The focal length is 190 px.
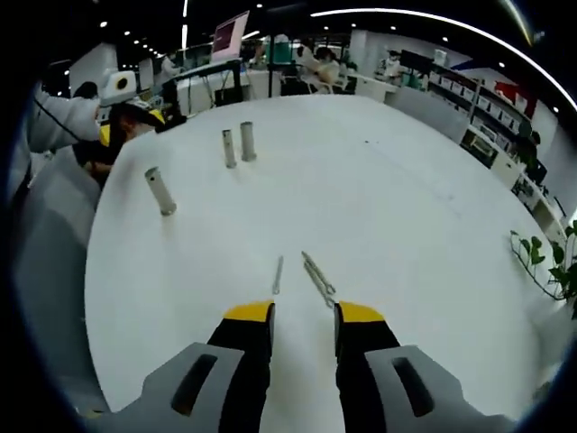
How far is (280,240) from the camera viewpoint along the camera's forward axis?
7.83 inches

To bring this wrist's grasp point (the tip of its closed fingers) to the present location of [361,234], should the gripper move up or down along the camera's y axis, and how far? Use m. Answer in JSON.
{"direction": "up", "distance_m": 0.045}

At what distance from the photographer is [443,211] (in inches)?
9.92

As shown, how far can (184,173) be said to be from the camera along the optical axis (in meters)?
0.274

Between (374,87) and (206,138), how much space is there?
334.0 cm

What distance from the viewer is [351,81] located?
2805 millimetres

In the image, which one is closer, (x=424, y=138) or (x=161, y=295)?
(x=161, y=295)

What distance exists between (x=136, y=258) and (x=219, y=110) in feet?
1.812

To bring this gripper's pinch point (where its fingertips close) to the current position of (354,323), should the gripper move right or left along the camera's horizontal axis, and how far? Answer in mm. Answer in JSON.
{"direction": "right", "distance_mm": 24}

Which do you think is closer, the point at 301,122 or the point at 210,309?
the point at 210,309

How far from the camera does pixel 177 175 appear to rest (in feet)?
0.884

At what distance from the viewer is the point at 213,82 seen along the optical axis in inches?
56.34

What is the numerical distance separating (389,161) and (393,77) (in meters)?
4.507

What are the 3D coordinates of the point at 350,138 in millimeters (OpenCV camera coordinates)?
(121, -184, 395)

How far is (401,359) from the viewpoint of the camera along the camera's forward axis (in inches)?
1.98

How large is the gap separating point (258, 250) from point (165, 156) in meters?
0.316

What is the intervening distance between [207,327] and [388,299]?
167 millimetres

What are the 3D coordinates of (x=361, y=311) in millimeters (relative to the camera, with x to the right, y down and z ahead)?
(35, 50, 90)

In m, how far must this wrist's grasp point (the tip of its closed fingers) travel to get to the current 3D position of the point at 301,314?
0.029

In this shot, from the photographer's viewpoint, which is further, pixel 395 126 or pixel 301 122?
pixel 395 126

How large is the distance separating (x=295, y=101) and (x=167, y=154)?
0.497 metres

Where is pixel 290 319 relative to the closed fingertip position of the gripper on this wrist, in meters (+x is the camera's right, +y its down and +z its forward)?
(-0.009, 0.022, 0.019)

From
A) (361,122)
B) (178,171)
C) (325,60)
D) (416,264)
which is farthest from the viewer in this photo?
(325,60)

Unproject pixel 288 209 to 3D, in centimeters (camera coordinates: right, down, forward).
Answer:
(-1.0, -1.2, 23.0)

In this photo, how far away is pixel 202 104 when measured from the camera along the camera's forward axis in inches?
60.90

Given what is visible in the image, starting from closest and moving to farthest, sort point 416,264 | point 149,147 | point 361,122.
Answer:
point 416,264 → point 149,147 → point 361,122

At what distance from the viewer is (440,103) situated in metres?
0.603
